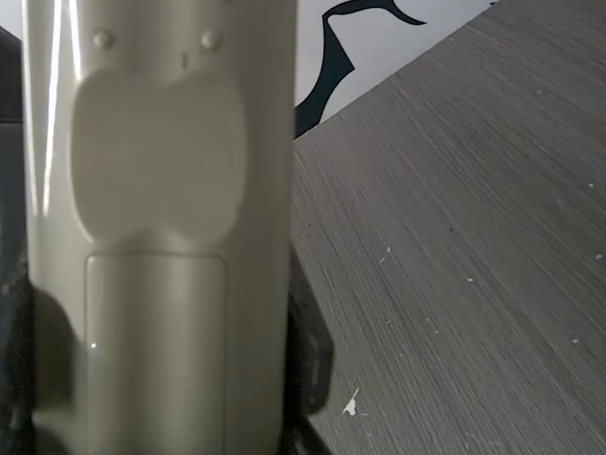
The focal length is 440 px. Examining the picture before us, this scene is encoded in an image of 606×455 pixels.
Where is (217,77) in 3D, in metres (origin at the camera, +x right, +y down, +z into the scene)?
(-0.013, -0.022, 0.066)

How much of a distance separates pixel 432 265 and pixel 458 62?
23.7 cm

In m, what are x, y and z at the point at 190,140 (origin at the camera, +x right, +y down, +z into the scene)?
(-0.017, -0.013, 0.067)

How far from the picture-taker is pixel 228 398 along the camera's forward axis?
0.258 ft

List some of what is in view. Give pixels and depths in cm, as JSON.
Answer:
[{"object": "cover", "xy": [152, 354], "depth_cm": 7.2}]

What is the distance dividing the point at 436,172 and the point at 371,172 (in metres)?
0.065

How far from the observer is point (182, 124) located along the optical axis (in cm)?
6.6

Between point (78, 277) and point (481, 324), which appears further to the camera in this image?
point (481, 324)

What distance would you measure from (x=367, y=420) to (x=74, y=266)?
1.121 feet

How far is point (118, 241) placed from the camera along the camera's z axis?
67 mm

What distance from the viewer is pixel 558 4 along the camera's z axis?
1.701 feet

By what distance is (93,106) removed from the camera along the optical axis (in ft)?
0.201

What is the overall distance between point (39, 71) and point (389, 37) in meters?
0.633

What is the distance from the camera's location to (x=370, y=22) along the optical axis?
617mm

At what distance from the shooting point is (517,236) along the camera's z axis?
0.404 metres

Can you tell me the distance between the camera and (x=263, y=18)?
0.222 feet

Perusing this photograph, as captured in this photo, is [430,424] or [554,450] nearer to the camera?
[554,450]

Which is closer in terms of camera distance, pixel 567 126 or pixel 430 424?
pixel 430 424
